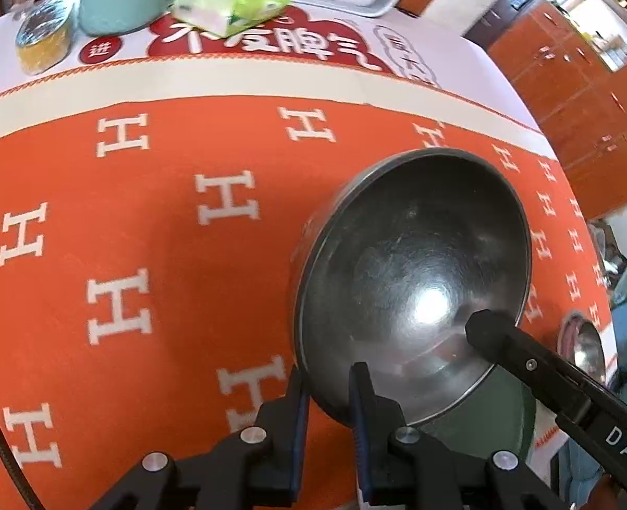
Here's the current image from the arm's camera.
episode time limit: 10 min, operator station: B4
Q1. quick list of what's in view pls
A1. metal bowls, black grippers, patterned tablecloth, jar, wooden cabinets

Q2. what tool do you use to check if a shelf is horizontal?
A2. a spirit level

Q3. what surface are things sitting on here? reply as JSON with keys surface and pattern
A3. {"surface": "table with an orange cloth", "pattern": "white H-like symbols"}

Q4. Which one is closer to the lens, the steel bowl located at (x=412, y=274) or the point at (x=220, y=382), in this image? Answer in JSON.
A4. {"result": "steel bowl located at (x=412, y=274)"}

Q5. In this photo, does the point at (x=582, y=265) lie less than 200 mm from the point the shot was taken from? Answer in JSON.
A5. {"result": false}

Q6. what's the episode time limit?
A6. 10 minutes

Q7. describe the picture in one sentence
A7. Black robot grippers reach toward a shiny metal bowl tilted up over an orange patterned tablecloth, with wooden cabinets in the background.

